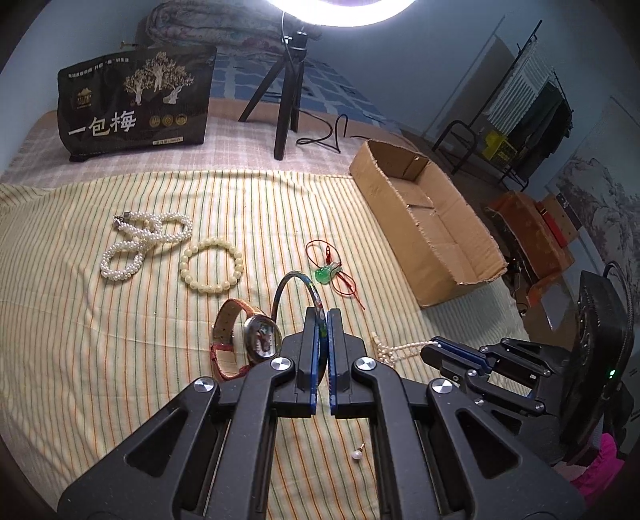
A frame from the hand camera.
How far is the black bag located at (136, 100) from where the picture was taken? around 8.1 inches
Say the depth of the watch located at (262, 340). around 5.6 inches
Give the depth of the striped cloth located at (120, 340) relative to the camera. around 5.5 inches
